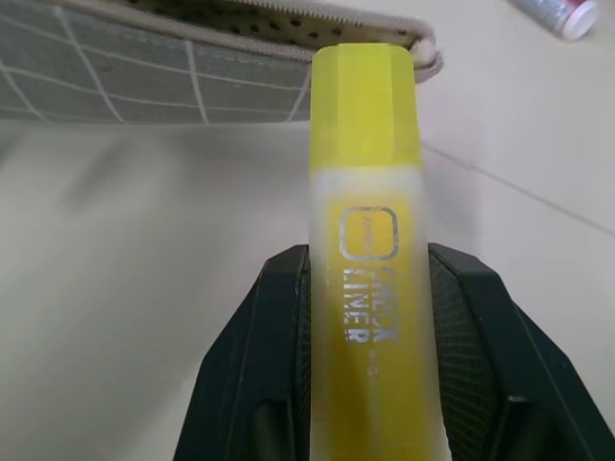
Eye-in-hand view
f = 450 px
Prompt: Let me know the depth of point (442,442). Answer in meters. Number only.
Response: 0.077

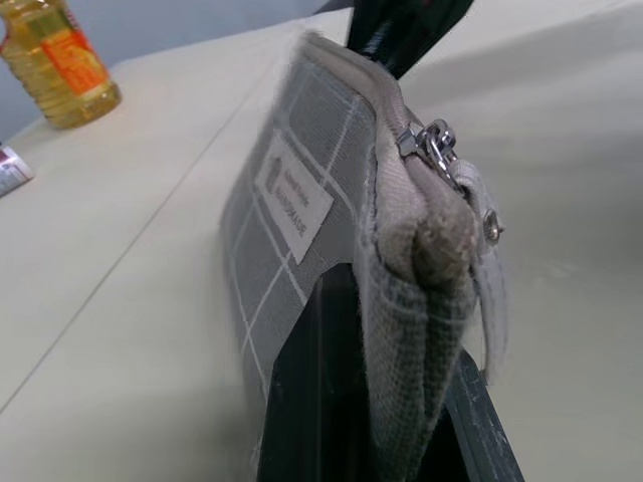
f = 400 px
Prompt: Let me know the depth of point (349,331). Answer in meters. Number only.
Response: 0.065

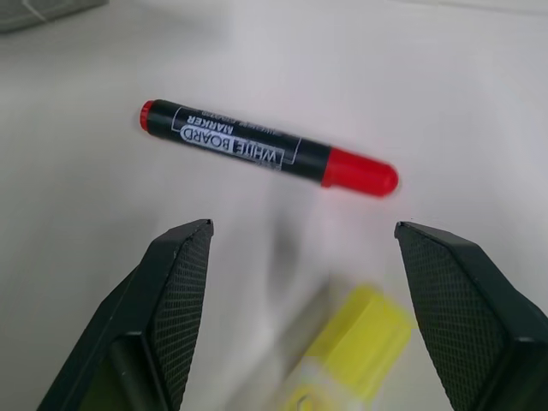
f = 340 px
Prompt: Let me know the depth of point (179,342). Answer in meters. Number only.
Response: 0.069

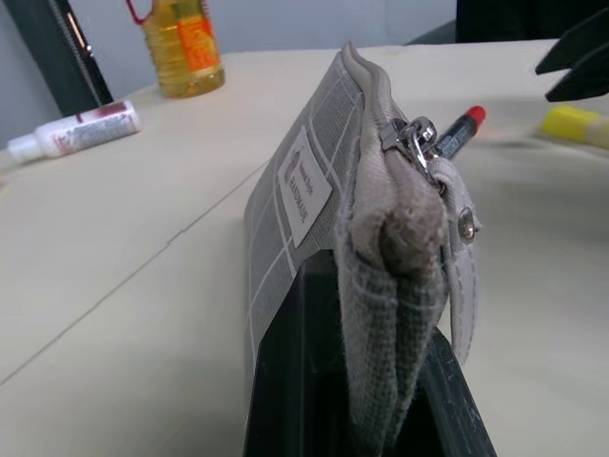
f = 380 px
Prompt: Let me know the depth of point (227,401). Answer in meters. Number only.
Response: 0.156

